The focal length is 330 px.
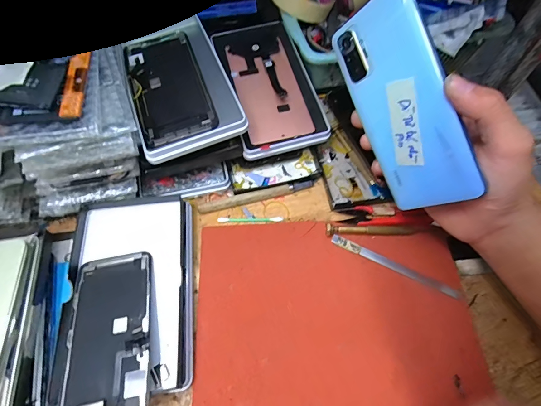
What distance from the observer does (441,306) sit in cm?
30.5

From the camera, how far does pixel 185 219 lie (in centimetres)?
33.1

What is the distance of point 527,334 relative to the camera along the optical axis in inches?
11.67

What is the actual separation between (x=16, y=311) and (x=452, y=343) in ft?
1.259

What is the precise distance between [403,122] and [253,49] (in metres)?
0.228

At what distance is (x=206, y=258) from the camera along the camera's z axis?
331mm

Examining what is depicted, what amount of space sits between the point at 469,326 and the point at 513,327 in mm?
41

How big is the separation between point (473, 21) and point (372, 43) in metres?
0.199

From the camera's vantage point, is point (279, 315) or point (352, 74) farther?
point (279, 315)

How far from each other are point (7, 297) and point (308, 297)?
0.268 m

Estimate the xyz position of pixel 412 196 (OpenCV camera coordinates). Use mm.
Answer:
(118, -5, 271)

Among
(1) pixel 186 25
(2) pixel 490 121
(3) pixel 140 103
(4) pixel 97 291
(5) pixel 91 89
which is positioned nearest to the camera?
(2) pixel 490 121

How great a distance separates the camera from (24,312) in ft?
0.925

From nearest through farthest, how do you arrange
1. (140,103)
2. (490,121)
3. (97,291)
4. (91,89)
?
(490,121), (91,89), (97,291), (140,103)

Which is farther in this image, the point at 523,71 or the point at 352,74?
the point at 523,71

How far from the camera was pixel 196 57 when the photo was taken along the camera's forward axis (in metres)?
0.357

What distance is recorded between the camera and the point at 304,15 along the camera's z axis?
395mm

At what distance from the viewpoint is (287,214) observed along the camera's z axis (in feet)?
1.179

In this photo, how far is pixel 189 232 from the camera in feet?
1.105

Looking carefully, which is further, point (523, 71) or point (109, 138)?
point (523, 71)

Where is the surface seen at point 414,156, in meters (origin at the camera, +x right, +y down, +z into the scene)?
(0.113, -0.036, 0.255)

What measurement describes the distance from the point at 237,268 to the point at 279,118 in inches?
6.65

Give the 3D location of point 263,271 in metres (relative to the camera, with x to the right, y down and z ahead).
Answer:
(-0.007, 0.068, 0.326)
